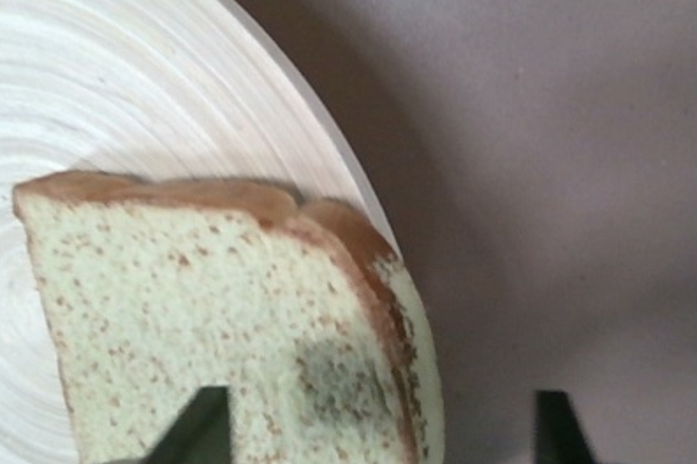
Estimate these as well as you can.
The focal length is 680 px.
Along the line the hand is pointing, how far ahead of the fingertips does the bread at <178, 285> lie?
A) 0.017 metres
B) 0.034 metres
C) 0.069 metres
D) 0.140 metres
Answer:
B)
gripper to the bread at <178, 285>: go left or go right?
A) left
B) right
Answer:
A)
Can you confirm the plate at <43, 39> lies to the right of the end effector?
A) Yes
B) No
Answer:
B)
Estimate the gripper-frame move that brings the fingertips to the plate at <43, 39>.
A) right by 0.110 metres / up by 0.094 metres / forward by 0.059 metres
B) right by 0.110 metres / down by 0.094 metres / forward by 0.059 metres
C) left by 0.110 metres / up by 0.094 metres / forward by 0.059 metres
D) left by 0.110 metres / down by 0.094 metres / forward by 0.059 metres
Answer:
C)
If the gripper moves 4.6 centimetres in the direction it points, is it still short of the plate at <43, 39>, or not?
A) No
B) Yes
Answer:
B)
